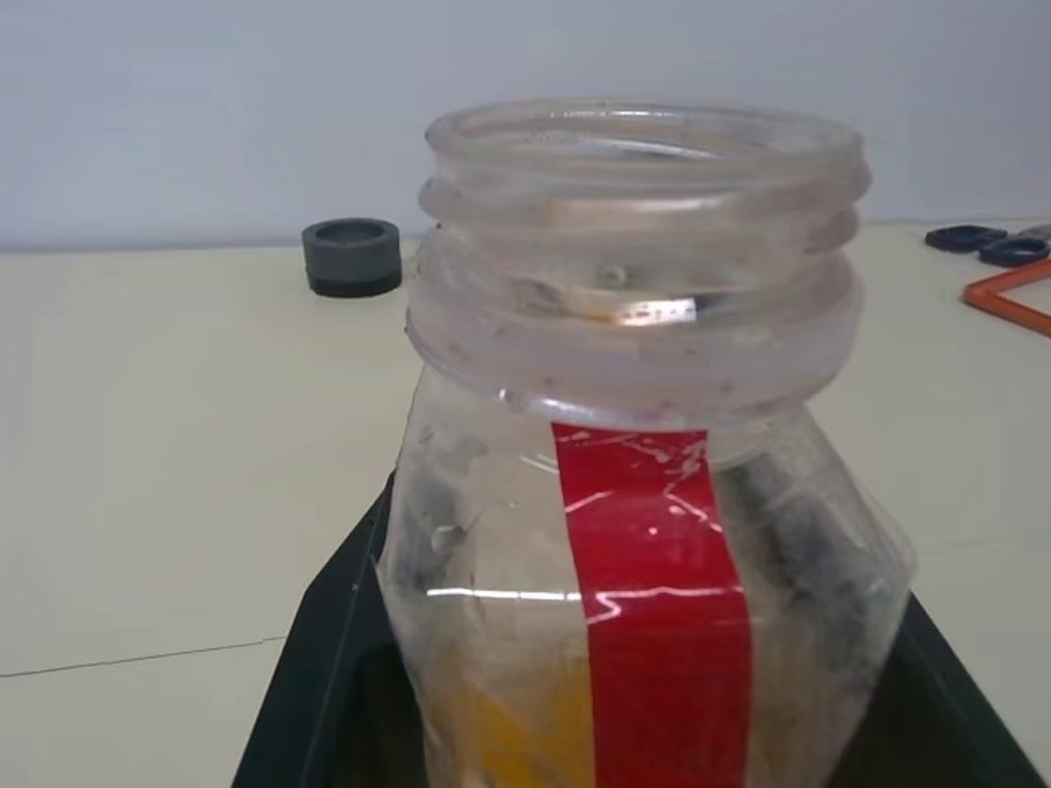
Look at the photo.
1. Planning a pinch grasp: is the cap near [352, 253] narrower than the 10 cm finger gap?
yes
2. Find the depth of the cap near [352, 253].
~39.7 cm
